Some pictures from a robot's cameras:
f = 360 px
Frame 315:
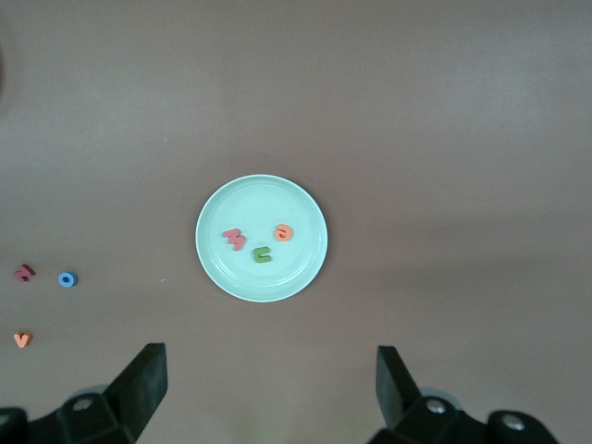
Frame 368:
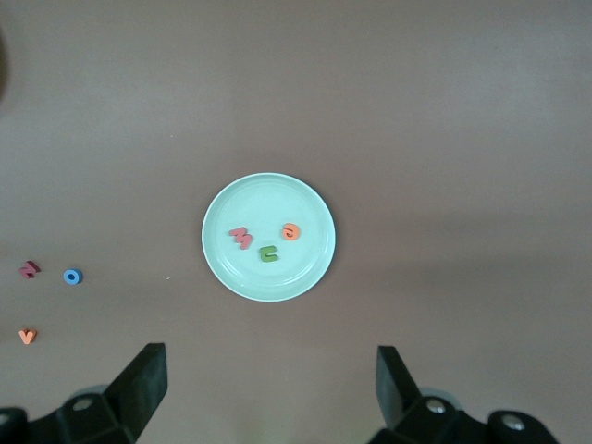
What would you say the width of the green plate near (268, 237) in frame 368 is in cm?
roughly 20.0 cm

